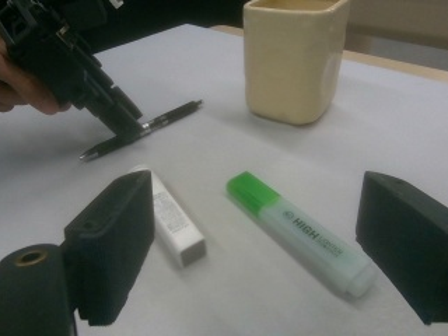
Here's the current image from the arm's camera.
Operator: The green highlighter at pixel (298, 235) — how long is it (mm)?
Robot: 118 millimetres
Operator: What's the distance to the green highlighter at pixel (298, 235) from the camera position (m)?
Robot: 0.198 metres
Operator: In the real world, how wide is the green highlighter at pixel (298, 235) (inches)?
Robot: 1.0 inches
